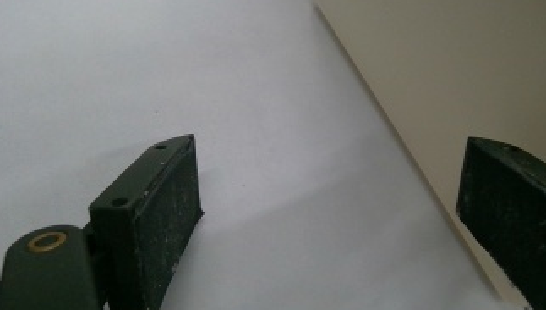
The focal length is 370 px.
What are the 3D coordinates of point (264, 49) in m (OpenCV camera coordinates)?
(-0.003, -0.046, 0.159)

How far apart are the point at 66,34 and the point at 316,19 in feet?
0.352

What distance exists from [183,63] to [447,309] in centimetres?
13.2

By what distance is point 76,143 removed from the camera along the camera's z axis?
0.397 ft

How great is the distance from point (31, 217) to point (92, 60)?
0.060m

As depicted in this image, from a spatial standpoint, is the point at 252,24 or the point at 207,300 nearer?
the point at 207,300

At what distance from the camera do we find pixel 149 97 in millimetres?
135

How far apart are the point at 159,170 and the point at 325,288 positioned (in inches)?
2.70

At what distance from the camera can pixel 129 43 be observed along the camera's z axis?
0.474 feet

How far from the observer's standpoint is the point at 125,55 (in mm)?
141

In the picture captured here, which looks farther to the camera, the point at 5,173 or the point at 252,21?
the point at 252,21

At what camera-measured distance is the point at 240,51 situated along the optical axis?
156 mm

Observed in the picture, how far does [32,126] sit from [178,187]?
6.8 centimetres

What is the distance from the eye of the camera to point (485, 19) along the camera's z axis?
4.08 inches

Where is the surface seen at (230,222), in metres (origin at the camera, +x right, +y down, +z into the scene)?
(-0.013, 0.022, 0.118)

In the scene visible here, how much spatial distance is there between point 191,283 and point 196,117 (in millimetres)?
58

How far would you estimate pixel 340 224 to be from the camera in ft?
0.422

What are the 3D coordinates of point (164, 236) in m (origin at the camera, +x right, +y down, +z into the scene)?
(-0.022, 0.017, 0.078)

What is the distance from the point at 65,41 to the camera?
0.138 m

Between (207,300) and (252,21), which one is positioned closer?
(207,300)

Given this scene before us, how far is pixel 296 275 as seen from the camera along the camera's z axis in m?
0.117
